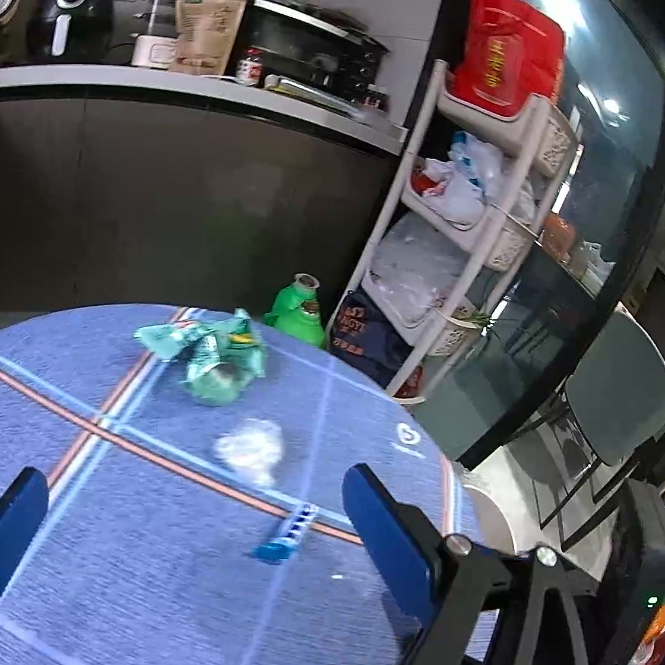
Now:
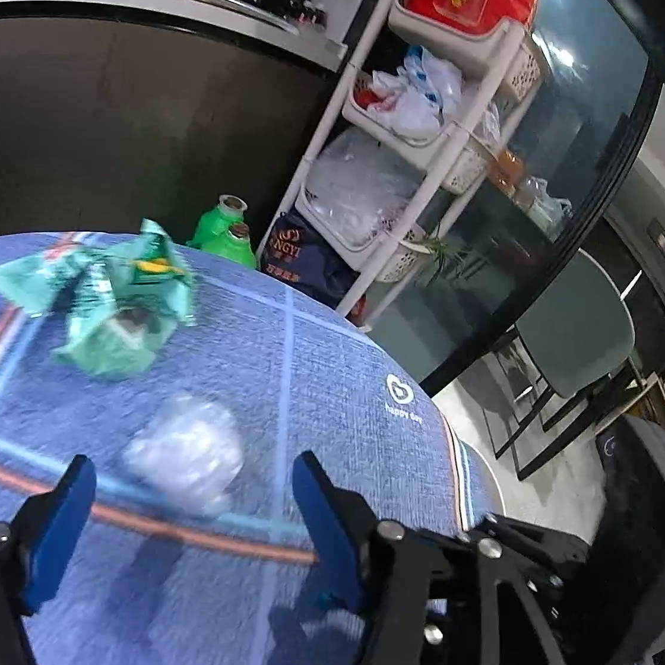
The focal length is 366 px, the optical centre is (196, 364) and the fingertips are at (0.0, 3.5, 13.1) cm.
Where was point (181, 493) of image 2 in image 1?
[243, 472]
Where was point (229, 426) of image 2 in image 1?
[276, 435]
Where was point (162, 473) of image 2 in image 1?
[234, 459]
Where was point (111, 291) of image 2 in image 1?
[216, 351]
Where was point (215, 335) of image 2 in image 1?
[276, 385]
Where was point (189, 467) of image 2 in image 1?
[250, 457]
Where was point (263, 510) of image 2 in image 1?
[295, 493]
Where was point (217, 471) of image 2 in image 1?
[266, 459]
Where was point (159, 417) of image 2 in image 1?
[237, 427]
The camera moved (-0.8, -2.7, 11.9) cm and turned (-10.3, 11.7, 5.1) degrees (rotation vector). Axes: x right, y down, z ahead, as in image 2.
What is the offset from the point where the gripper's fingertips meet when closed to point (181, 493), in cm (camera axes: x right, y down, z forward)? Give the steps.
Same point in image 1: (243, 472)
Lens distortion: small
With the camera's turn undone = (243, 472) rotated by (10.3, -11.7, -5.1) degrees = (174, 402)
Shift in y = 402 - 493 = -91 px
Pixels from centre = 402 - 364 = 38 px
Depth = (focal length * move down - pixels from centre * move ahead) / shift = (366 * (-2.7) - 38 * 11.9) / (-91) = (-988.2 - 452.2) / (-91) = -1440.4 / (-91) = 15.8 cm
Right of the camera ~ -0.7 cm
Down from the camera ~ 5.8 cm
From the fingertips = (right, down, depth) - fingertips = (-0.7, 5.8, 15.8) - (0.0, 3.5, 13.1) = (-0.7, 2.3, 2.7) cm
Between the fingers? no
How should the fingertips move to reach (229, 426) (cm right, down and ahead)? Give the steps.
Same point in image 1: (276, 435)
Lens distortion: small
With the camera's turn undone = (276, 435) rotated by (10.3, -11.7, -5.1) degrees = (202, 364)
Shift in y = 364 - 426 = -62 px
Pixels from centre = 364 - 364 = 0 px
Depth = (focal length * move down - pixels from centre * move ahead) / shift = (366 * (-2.7) - 0 * 11.9) / (-62) = (-988.2 - 0) / (-62) = -988.2 / (-62) = 15.9 cm
Right of the camera = (x - centre x) * depth / focal length = (229 - 196) * 15.9 / 366 = 1.4 cm
Down from the camera = (y - centre y) * depth / focal length = (426 - 364) * 15.9 / 366 = 2.7 cm
From the fingertips = (right, down, depth) - fingertips = (1.4, 2.7, 15.9) - (0.0, 3.5, 13.1) = (1.4, -0.8, 2.8) cm
Between the fingers? no
